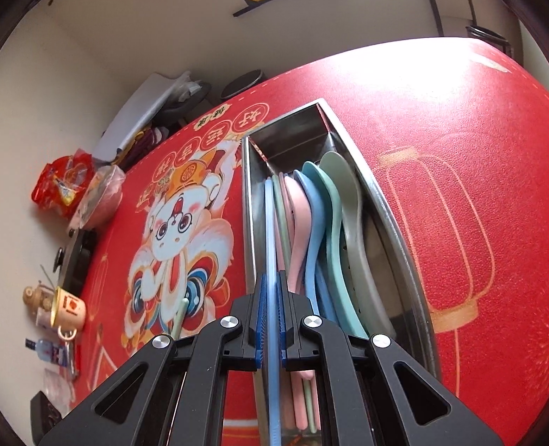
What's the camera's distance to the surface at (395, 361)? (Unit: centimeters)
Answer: 5 cm
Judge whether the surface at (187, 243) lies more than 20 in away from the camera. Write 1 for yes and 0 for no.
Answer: 0
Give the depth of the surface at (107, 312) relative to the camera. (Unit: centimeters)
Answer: 28 cm
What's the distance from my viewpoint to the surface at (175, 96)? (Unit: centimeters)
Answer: 80 cm
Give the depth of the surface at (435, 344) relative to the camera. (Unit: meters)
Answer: 0.07 m
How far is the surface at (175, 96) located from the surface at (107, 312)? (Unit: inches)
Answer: 36 in
